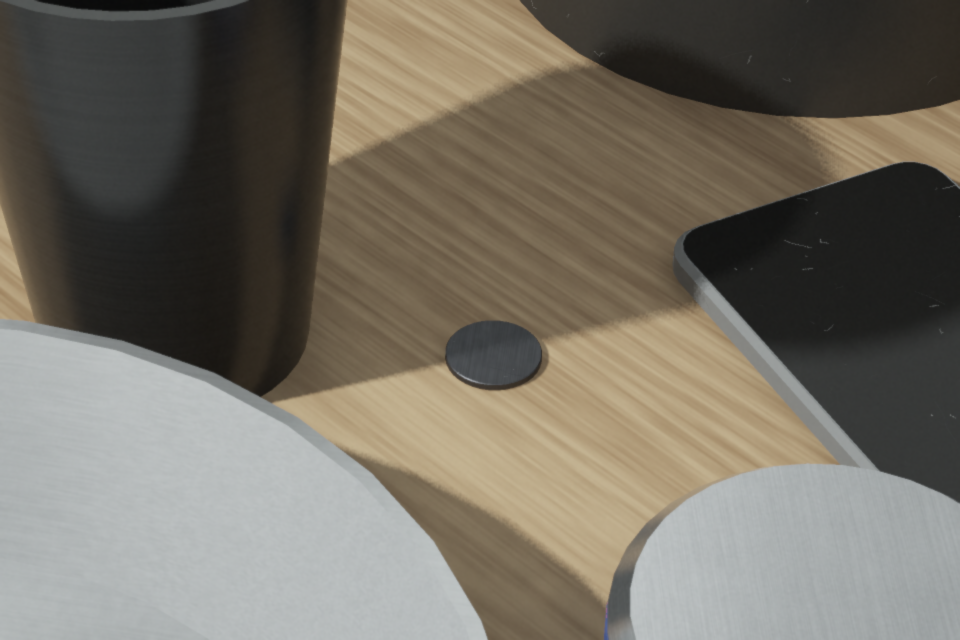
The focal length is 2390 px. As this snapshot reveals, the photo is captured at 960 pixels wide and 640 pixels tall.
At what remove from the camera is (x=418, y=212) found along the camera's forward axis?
1.896 ft

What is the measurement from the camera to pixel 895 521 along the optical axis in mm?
454

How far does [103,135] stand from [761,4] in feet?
0.648

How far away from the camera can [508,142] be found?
1.968ft

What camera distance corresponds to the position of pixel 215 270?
49.0cm

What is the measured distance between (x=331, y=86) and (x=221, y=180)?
0.032 m

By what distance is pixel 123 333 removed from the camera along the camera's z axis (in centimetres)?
50.1

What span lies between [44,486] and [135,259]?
0.049m

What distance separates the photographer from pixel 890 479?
0.462m

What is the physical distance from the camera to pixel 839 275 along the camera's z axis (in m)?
0.550

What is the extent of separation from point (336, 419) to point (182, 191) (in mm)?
75

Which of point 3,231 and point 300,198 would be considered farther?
point 3,231

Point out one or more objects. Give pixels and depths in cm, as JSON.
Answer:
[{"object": "coin", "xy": [493, 355], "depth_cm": 53.6}]

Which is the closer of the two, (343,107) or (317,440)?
(317,440)

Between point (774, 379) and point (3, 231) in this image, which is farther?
point (3, 231)

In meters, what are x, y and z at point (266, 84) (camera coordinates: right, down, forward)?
(-0.041, -0.045, 0.461)

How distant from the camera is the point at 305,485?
453 mm

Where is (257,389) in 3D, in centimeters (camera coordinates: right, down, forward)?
(-4.9, 1.5, 52.5)
